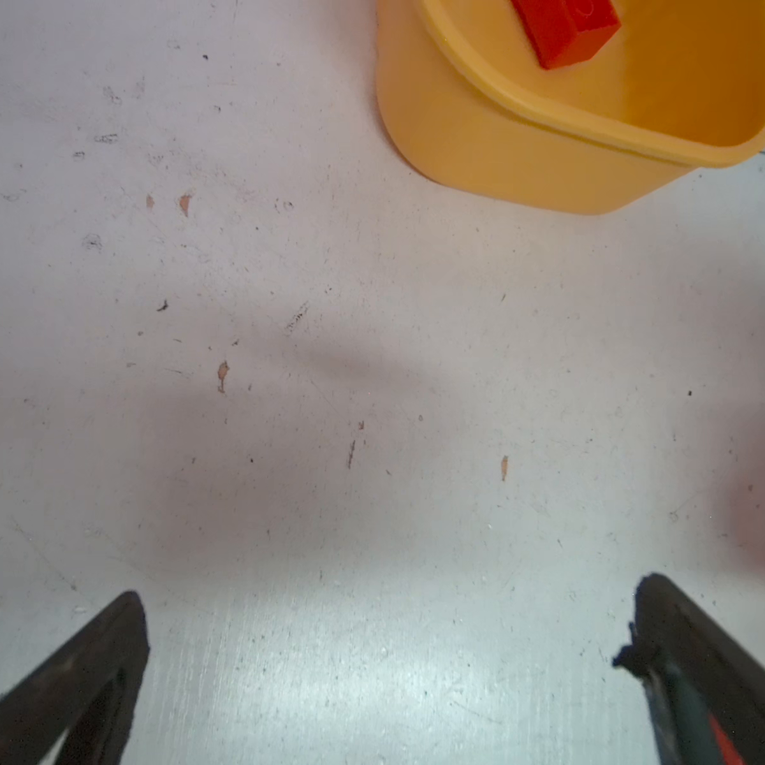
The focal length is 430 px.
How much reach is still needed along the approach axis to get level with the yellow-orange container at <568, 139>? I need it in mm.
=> 104 mm.
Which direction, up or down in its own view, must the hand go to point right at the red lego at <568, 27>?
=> Direction: up.
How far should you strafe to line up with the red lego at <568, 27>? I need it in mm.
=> About 103 mm right.
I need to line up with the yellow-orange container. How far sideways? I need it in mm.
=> 76 mm right.
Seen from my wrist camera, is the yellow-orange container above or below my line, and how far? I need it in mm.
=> Should be 90 mm up.
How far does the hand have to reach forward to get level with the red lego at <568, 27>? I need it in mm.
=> Approx. 183 mm.
